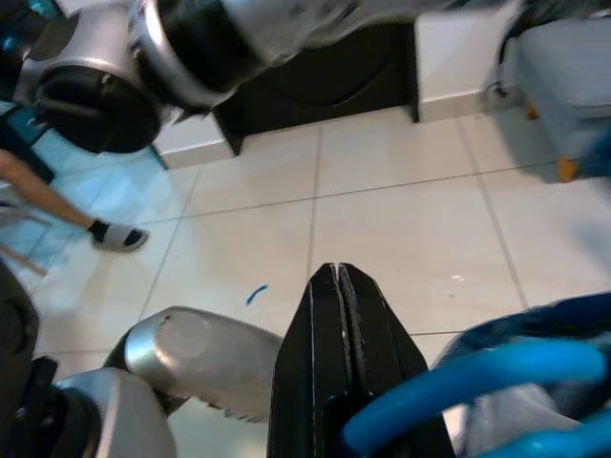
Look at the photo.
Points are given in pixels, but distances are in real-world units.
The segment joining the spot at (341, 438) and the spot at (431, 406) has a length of 1.5 centimeters.
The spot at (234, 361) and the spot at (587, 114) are 97.9 centimeters apart.
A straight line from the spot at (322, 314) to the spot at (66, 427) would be 24.5 centimeters long.
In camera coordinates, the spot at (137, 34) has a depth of 19.5 centimeters.
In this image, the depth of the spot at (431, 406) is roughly 5.8 centimeters.
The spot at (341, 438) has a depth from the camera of 5.9 centimeters.
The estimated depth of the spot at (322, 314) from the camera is 8.0 centimeters.
